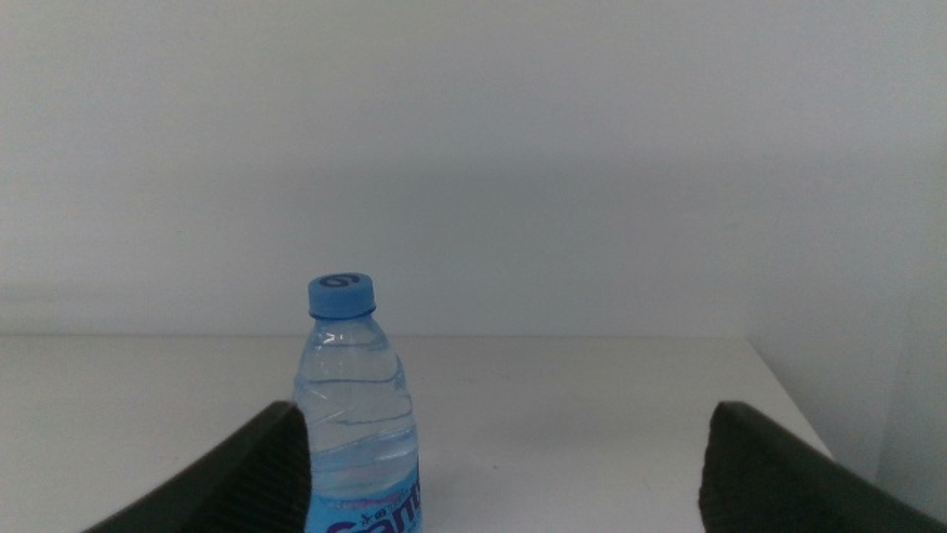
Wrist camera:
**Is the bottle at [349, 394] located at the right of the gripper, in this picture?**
no

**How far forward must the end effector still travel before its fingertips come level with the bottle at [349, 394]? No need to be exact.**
~7 in

